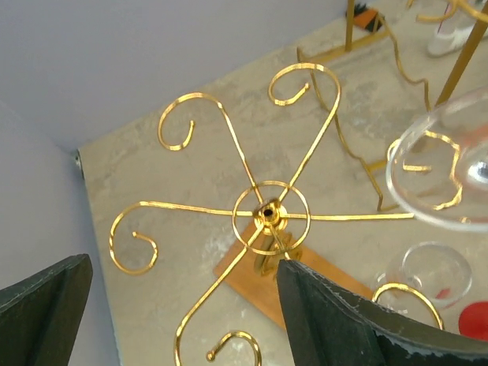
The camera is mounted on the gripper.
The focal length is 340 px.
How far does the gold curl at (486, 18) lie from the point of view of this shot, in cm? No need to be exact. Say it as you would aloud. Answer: twenty-seven centimetres
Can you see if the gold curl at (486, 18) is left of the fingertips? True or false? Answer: false
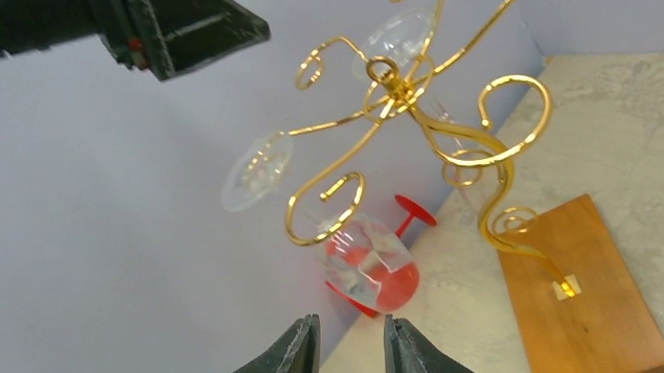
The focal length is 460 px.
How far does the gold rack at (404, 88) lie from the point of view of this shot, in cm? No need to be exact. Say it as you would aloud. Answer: twenty-nine centimetres
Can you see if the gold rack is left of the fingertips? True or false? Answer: false
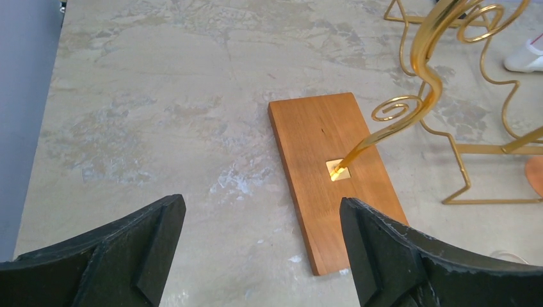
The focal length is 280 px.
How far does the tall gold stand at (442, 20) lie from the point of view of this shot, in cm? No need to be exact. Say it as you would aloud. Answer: fourteen centimetres
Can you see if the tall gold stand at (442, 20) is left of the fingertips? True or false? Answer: false
